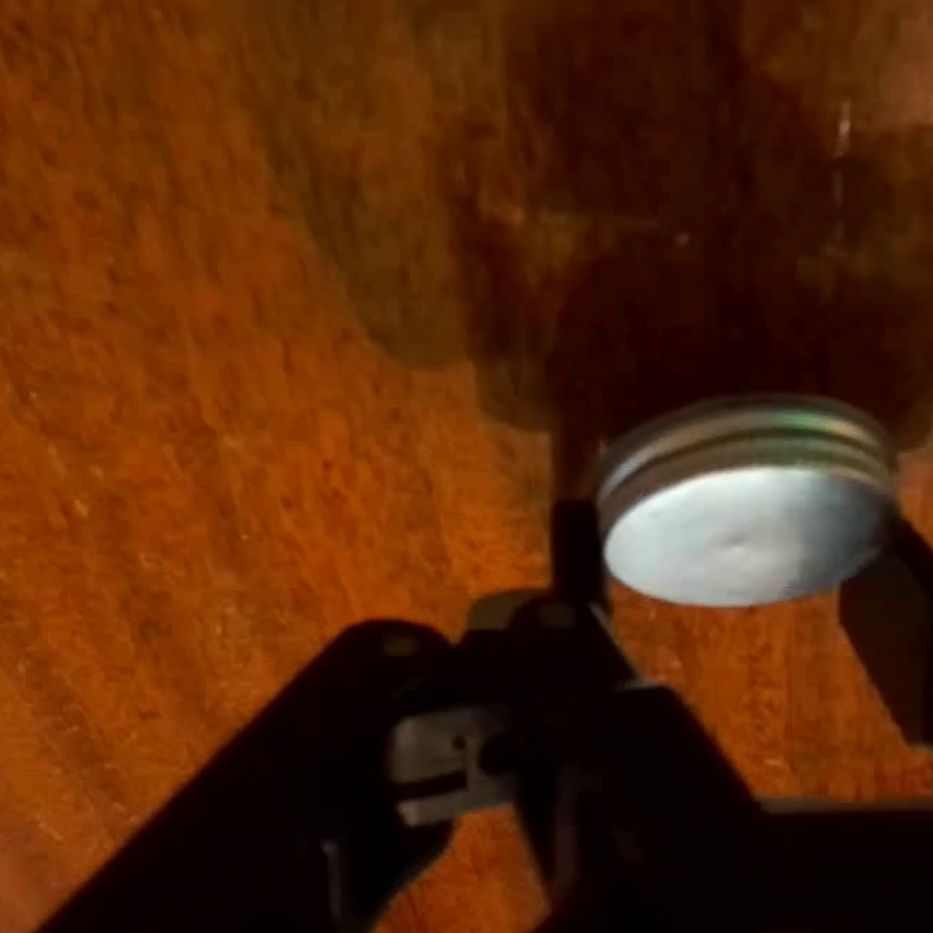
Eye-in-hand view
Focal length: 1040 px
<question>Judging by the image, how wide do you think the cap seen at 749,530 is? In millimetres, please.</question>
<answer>40 mm</answer>
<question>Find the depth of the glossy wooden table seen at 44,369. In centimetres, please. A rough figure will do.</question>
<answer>17 cm</answer>
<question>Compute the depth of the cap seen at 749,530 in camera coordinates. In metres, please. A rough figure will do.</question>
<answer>0.14 m</answer>
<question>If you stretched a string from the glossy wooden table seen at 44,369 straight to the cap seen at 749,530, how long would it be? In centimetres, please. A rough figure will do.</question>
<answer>11 cm</answer>
